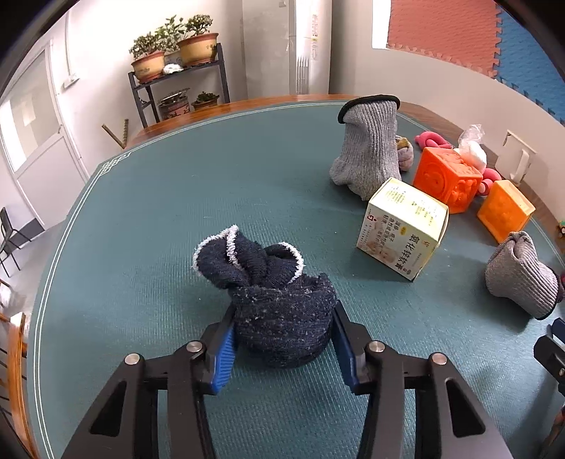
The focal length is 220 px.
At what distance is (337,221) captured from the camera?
9.08 inches

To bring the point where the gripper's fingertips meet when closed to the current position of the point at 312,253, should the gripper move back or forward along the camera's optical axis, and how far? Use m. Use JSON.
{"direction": "forward", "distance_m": 0.078}

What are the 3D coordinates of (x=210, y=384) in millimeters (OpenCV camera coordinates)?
(-26, 47, 61)

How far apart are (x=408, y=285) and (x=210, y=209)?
230 mm

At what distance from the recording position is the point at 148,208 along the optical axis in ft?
0.78

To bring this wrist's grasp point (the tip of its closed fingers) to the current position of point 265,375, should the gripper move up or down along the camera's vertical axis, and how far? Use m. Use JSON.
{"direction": "down", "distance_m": 0.057}

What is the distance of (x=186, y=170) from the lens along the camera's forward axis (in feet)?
0.94

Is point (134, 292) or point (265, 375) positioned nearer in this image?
point (265, 375)

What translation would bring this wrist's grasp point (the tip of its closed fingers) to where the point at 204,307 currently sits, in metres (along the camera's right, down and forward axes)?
(-0.068, 0.015, 0.040)

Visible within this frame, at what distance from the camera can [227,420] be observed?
0.12m

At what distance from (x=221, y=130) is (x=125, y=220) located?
0.25 m

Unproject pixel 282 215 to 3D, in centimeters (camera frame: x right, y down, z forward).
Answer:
(-0.4, -3.6, 23.5)

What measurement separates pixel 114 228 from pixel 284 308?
0.26 metres

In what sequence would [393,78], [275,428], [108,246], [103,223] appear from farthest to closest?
[393,78]
[103,223]
[108,246]
[275,428]

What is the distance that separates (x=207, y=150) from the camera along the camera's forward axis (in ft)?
1.05

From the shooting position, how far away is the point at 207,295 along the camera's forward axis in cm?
17.7

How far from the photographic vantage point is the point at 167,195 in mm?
252

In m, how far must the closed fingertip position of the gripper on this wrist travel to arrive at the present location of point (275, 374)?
0.06

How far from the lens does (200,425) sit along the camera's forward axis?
0.04 m

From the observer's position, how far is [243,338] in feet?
0.31

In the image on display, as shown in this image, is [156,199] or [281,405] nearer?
[281,405]

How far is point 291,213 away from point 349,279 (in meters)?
0.10

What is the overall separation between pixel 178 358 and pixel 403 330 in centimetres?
17.7

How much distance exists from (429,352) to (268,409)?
5.74 inches

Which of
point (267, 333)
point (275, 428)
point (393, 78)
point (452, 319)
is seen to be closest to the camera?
point (267, 333)

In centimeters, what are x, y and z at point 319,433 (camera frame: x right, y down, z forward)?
(2.4, 13.2, 11.3)

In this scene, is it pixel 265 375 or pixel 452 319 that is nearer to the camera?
pixel 265 375
